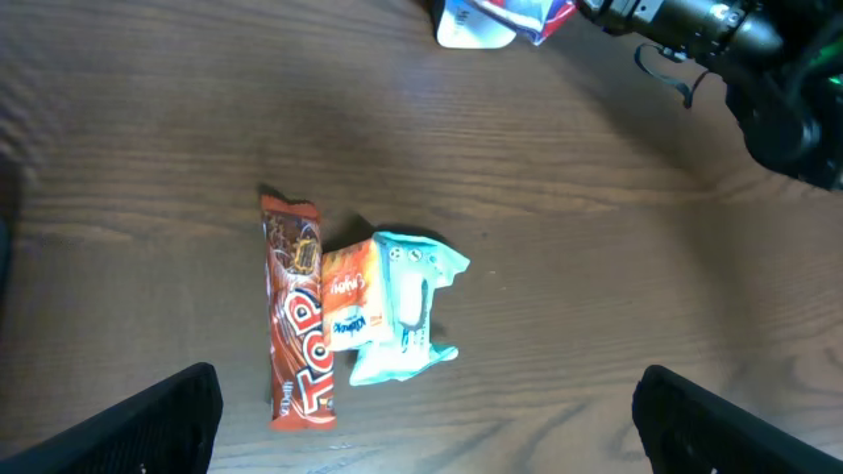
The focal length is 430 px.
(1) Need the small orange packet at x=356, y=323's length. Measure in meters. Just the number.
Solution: 0.074
